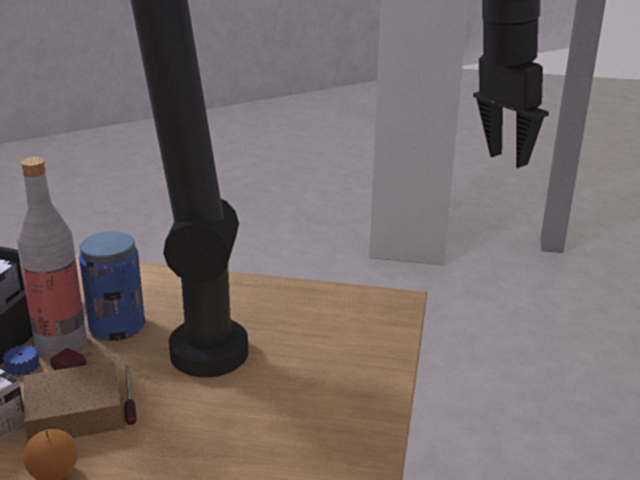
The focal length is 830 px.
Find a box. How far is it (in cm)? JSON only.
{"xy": [73, 401], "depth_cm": 108.3}
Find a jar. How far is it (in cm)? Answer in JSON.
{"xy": [112, 285], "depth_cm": 122.6}
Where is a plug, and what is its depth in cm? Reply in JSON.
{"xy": [69, 359], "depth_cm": 119.2}
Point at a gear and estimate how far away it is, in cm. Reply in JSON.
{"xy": [21, 360], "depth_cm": 119.2}
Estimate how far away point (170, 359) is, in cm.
122.5
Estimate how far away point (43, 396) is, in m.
1.09
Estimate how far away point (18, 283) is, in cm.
134.6
